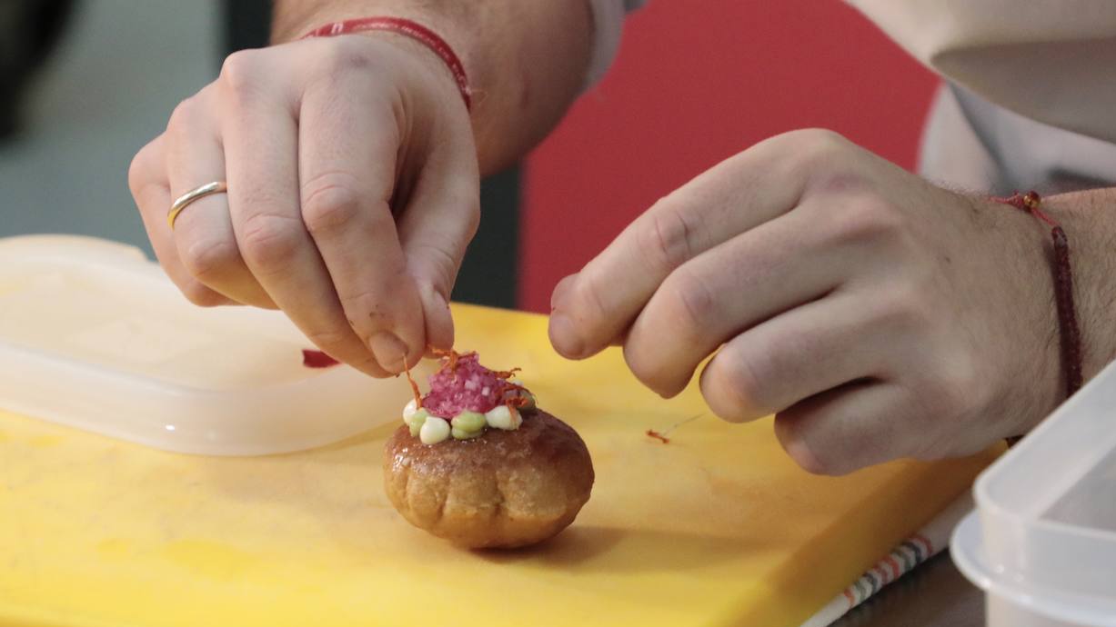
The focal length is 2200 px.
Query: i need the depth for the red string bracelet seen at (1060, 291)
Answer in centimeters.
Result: 61.6 centimeters
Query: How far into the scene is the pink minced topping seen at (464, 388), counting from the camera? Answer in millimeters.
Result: 628 millimeters
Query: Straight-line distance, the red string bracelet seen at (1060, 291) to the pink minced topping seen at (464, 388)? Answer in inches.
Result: 6.7 inches
